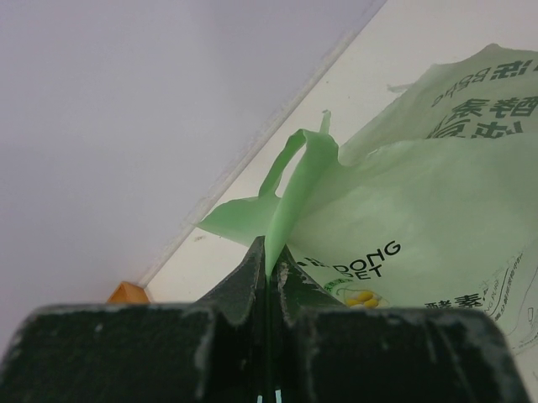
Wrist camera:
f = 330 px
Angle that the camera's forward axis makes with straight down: 48°
